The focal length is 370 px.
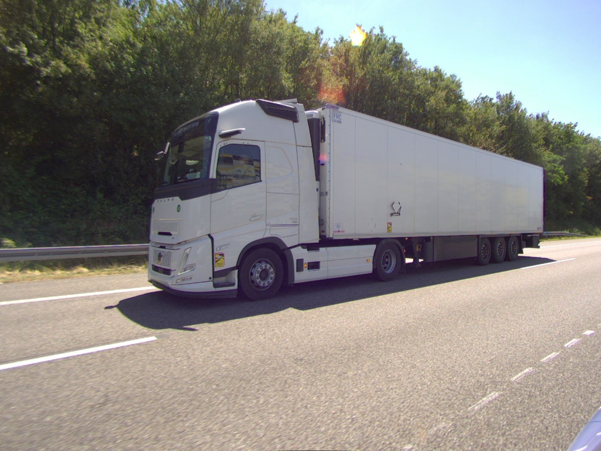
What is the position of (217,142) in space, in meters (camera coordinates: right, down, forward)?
(-1.61, -1.56, 7.30)

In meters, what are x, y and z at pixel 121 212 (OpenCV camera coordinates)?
(-7.31, -0.50, 15.51)

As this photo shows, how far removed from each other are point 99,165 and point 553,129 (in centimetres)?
5755

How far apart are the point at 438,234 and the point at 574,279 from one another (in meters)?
3.51

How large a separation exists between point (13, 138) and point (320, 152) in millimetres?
15743

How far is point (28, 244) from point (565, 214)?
5637cm

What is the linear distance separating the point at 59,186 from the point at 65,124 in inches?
105

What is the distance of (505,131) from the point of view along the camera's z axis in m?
41.2

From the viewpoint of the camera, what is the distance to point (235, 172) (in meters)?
7.54

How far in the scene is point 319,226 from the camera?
316 inches

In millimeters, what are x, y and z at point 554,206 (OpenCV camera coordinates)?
(32114, -2259, 45958)

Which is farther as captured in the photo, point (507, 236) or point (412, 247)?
point (507, 236)

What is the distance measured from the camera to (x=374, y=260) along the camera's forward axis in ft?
30.0

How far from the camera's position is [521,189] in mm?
14664

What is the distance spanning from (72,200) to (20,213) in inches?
75.9

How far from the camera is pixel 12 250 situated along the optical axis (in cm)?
992

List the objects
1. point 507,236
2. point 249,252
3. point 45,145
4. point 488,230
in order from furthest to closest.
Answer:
1. point 45,145
2. point 507,236
3. point 488,230
4. point 249,252

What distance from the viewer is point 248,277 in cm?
707

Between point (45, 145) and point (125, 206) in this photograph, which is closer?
point (125, 206)

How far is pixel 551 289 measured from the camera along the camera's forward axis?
7961mm

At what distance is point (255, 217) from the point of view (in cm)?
705

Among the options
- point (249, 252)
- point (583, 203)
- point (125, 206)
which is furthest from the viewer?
point (583, 203)
